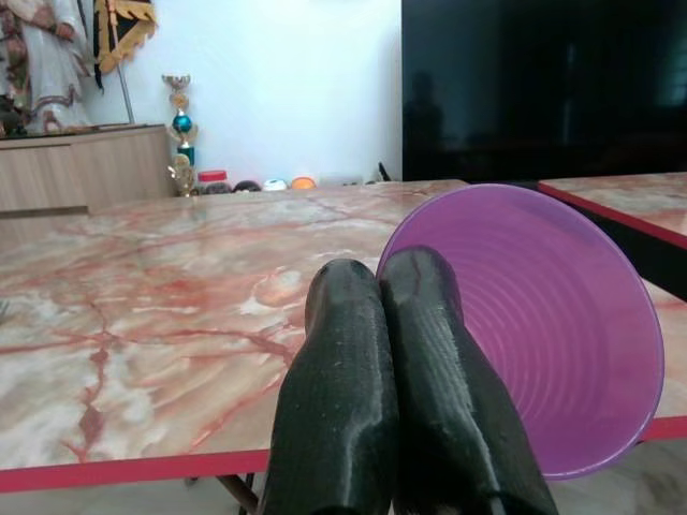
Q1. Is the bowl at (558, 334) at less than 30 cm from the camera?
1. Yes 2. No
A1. 1. Yes

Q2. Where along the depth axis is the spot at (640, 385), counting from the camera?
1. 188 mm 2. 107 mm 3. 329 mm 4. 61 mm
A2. 2. 107 mm

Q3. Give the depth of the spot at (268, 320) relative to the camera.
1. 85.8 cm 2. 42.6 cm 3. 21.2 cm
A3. 2. 42.6 cm

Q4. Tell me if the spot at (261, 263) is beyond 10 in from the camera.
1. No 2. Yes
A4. 2. Yes

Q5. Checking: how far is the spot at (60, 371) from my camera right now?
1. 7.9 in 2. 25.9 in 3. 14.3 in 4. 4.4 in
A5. 3. 14.3 in

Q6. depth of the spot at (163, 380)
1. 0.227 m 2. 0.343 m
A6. 2. 0.343 m

